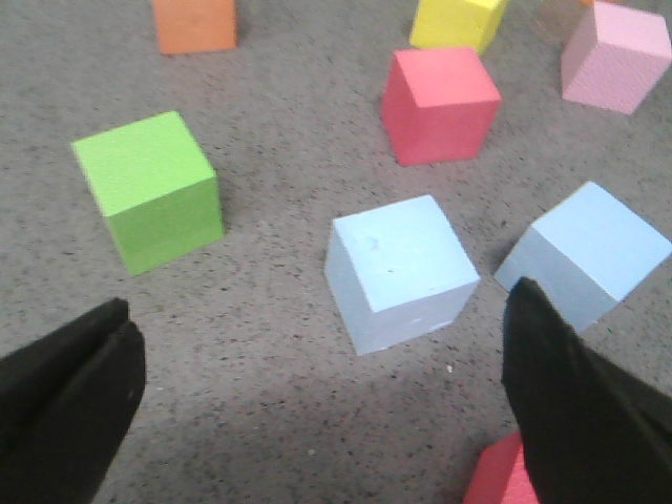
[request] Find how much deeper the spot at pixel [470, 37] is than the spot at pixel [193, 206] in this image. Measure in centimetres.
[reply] Roughly 14.5 cm.
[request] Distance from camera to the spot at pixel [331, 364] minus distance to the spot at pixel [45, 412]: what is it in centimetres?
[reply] Roughly 22.3 cm.
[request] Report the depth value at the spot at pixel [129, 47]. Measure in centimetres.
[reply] Roughly 43.4 cm.
